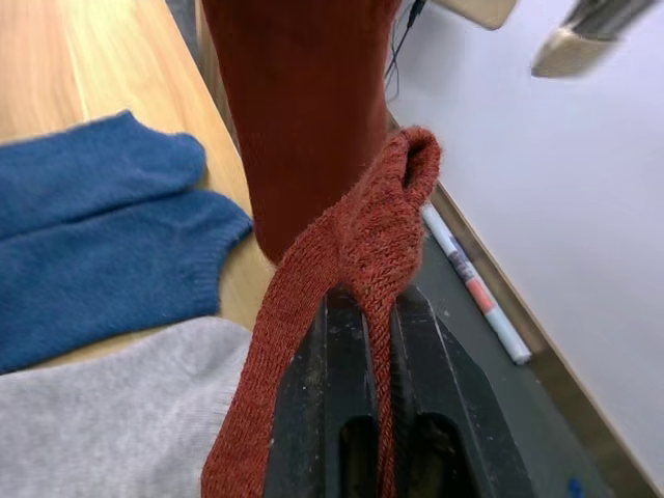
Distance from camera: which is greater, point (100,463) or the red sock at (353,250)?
The more distant is point (100,463).
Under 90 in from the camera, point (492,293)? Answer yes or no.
yes
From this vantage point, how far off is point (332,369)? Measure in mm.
63 mm from the camera.
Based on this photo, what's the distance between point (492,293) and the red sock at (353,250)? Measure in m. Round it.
Approximately 1.12 m.
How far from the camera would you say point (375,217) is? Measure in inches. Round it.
Around 3 in.
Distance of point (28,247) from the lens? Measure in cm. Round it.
Roughly 23 cm.
